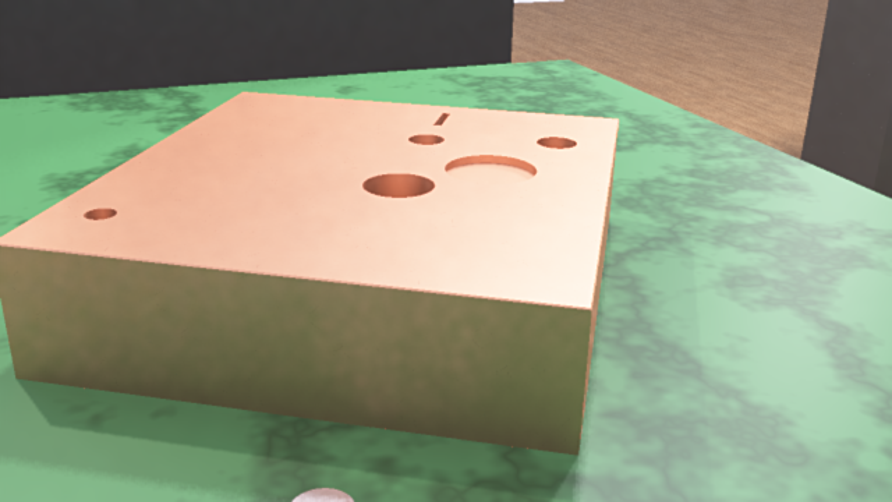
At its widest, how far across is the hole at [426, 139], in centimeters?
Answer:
1.6
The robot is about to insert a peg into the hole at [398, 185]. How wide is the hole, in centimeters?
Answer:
2.8
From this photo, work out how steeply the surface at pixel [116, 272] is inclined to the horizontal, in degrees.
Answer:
90
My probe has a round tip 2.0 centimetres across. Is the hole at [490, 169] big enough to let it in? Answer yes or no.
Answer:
Yes.
